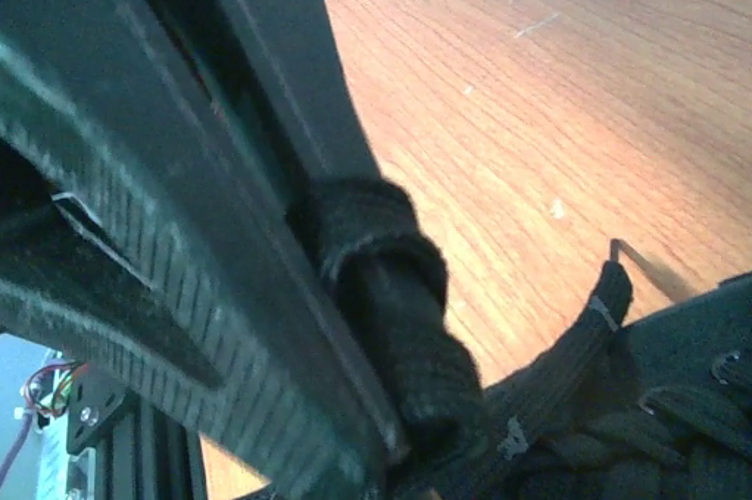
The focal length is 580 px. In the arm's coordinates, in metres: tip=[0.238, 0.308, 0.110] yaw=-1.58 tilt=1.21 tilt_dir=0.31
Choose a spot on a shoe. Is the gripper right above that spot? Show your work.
Shoe: pixel (660, 484)
Going straight down, the gripper lands at: (354, 453)
Gap right in the image ≈ 0.034 m
Gap up in the image ≈ -0.001 m
Image right, in the arm's axes = (cos(yaw), sin(yaw)) = (cos(-1.58), sin(-1.58)) = (-0.009, -1.000)
Image up, in the arm's axes = (-sin(yaw), cos(yaw)) = (1.000, -0.009)
Move = gap right × image right + gap up × image up = 0.034 × (-0.009, -1.000) + (-0.001) × (1.000, -0.009) = (-0.001, -0.034) m
Target = tip + move = (0.238, 0.308) + (-0.001, -0.034) = (0.237, 0.274) m
Length of the move = √((-0.001)² + (-0.034)²) = 0.034 m
Lined up (within 0.02 m)? 0.034 ≥ 0.02, so no
